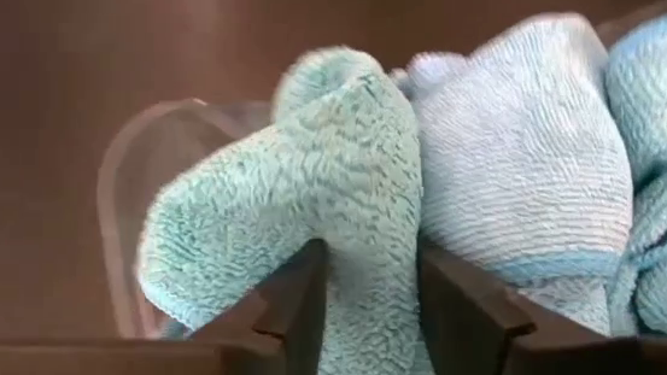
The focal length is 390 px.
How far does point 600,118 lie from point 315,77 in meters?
0.07

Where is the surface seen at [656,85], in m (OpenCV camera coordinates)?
(0.084, -0.027, 0.102)

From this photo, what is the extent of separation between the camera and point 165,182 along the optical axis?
0.756 ft

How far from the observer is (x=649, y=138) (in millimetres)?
102

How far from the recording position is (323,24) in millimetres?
246

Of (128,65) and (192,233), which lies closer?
(192,233)

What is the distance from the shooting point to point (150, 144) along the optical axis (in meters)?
0.23

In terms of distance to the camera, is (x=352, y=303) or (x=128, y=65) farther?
(x=128, y=65)

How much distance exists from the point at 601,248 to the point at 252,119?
194mm

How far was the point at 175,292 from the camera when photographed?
10.3 cm

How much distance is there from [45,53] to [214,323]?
0.824ft

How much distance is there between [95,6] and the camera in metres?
0.24

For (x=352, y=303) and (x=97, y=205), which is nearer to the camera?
(x=352, y=303)

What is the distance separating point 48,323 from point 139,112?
0.13 m

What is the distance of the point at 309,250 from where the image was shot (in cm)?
9.4

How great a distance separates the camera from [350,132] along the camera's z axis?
9.6 centimetres

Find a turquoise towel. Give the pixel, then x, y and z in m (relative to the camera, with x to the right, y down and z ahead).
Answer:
(363,216), at (0.007, 0.007, 0.096)

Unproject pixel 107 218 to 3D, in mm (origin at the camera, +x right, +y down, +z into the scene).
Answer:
(-133, 18, 227)
